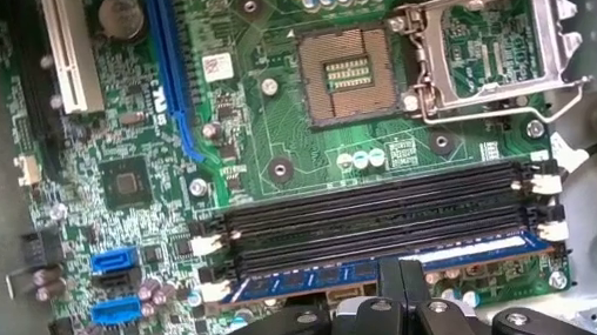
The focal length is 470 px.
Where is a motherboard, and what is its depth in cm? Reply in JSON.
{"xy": [236, 133], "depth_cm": 21.2}
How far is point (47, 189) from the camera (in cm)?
21.3
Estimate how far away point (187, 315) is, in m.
0.218
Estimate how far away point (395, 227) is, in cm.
20.9
